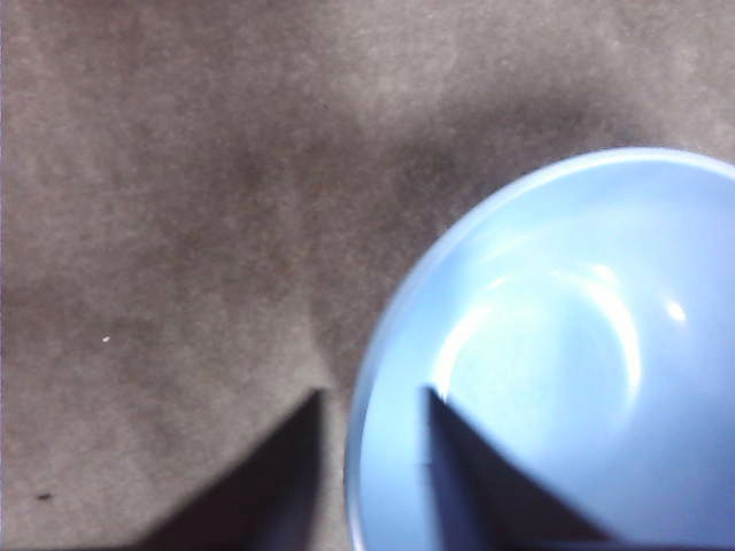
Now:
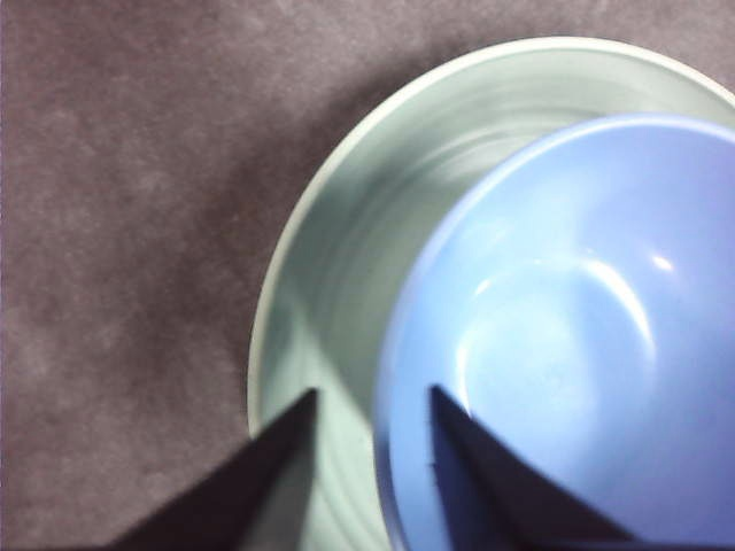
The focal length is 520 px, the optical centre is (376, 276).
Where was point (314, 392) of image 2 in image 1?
on the gripper
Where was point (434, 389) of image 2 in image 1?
on the gripper
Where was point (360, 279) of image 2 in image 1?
out of view
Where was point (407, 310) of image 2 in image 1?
moved
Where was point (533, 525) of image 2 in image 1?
on the gripper
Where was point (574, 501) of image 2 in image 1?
on the gripper
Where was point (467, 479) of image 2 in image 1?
on the gripper
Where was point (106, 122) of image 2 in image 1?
out of view
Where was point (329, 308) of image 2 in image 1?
out of view
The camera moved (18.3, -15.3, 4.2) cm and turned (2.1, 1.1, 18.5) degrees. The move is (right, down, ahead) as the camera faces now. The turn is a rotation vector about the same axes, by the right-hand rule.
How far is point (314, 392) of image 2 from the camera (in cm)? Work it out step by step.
Same point in image 1: it moves with the camera, so can't triangulate
Depth by eye ≈ 11.8 cm
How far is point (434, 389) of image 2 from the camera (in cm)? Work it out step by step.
Same point in image 1: it moves with the camera, so can't triangulate
Depth by eye ≈ 11.8 cm
